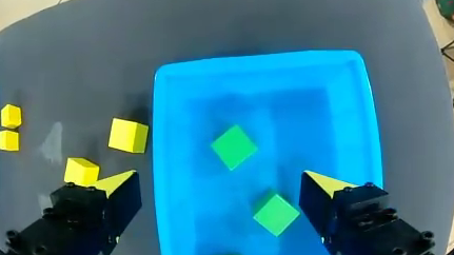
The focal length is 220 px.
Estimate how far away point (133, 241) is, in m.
0.199
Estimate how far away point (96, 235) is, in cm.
5.3
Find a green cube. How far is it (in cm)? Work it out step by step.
Location: (234, 145)
Opposite edges: (220, 158), (247, 136)
Apparent size = √((247 - 220)² + (158 - 136)²) = 35 px
Real size ≈ 2.9 cm
Distance = focal length × real size / apparent size = 220 × 2.9 / 35 = 18.2 cm
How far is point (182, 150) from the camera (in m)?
0.204
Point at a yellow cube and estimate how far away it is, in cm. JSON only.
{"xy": [129, 135], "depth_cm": 20.1}
